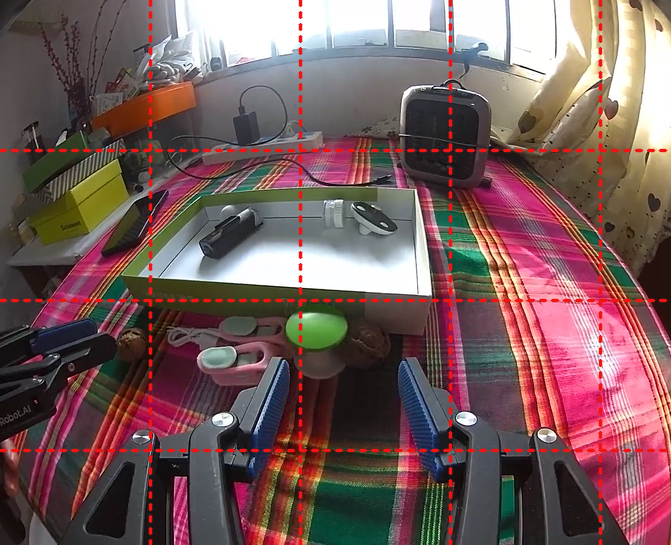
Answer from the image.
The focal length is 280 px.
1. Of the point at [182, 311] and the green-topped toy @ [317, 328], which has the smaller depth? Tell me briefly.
The green-topped toy @ [317, 328] is nearer.
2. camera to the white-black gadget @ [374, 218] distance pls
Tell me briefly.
Approximately 0.247 m.
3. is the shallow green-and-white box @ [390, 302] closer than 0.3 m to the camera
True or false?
True.
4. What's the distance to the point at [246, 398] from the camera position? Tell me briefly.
Close to 0.088 m.
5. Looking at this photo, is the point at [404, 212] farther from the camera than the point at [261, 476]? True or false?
True.
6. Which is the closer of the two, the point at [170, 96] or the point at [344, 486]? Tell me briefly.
I'd say the point at [344, 486].
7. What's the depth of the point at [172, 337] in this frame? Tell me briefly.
Somewhere near 0.179 m.
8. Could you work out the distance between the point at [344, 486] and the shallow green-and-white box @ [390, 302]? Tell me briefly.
Roughly 0.100 m.
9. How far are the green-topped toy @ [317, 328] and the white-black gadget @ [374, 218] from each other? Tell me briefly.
roughly 0.134 m
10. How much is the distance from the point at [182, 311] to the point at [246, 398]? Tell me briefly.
Estimated: 0.149 m.
